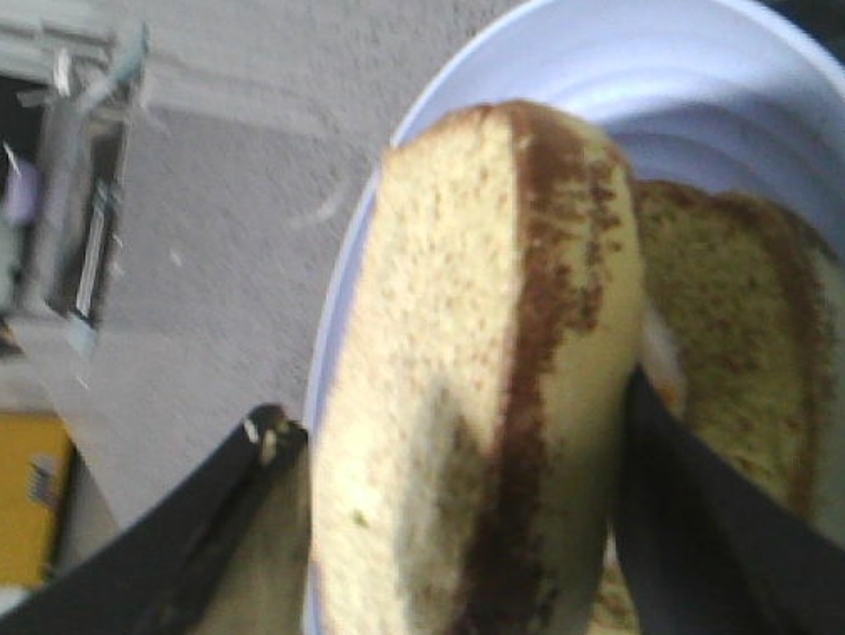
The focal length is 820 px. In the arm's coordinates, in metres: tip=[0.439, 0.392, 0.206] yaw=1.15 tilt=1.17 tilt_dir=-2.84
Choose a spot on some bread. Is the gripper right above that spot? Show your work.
Bread: pixel (467, 443)
Spot straight below the gripper: (456, 461)
Error right in the image: about 0.010 m
Error up in the image: about 0.001 m
Image right, in the arm's axes = (cos(yaw), sin(yaw)) = (cos(1.15), sin(1.15)) = (0.408, 0.913)
Image up, in the arm's axes = (-sin(yaw), cos(yaw)) = (-0.913, 0.408)
Move = error right * image right + error up * image up = 0.010 * (0.408, 0.913) + 0.001 * (-0.913, 0.408) = (0.003, 0.010) m
Target = tip + move = (0.439, 0.392) + (0.003, 0.010) = (0.442, 0.402) m
Length of the move = sqrt(0.003^2 + 0.010^2) = 0.010 m
Lined up (within 0.02 m)? 0.010 < 0.02, so yes
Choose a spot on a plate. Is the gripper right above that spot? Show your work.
Plate: pixel (713, 91)
Spot straight below the gripper: (456, 461)
Error right in the image: about 0.000 m
Error up in the image: about 0.085 m
Image right, in the arm's axes = (cos(yaw), sin(yaw)) = (cos(1.15), sin(1.15)) = (0.408, 0.913)
Image up, in the arm's axes = (-sin(yaw), cos(yaw)) = (-0.913, 0.408)
Move = error right * image right + error up * image up = 0.000 * (0.408, 0.913) + 0.085 * (-0.913, 0.408) = (-0.078, 0.035) m
Target = tip + move = (0.439, 0.392) + (-0.078, 0.035) = (0.361, 0.427) m
Length of the move = sqrt((-0.078)^2 + 0.035^2) = 0.085 m
Lined up (within 0.02 m)? 0.085 >= 0.02, so no
